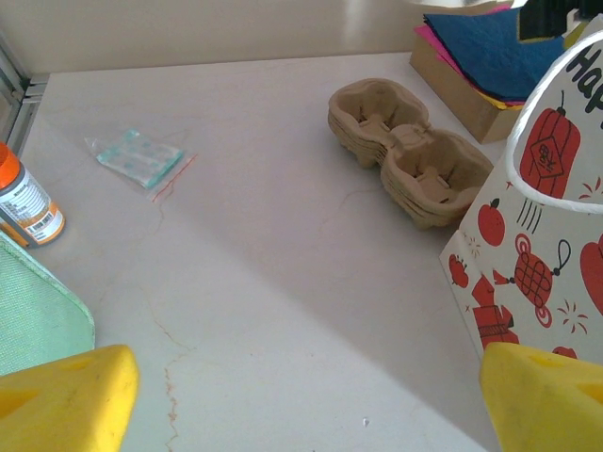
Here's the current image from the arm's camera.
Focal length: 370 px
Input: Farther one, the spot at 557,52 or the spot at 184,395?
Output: The spot at 557,52.
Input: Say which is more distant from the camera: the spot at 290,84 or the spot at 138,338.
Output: The spot at 290,84.
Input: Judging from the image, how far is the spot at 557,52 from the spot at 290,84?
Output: Approx. 388 mm.
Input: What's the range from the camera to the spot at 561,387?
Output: Approx. 67 mm.
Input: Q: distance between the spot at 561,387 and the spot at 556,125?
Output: Approx. 201 mm.
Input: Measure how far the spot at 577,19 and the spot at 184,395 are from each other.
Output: Approx. 554 mm.
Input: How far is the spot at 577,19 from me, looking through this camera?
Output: Approx. 400 mm.
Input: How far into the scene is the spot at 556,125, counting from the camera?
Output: Approx. 216 mm.
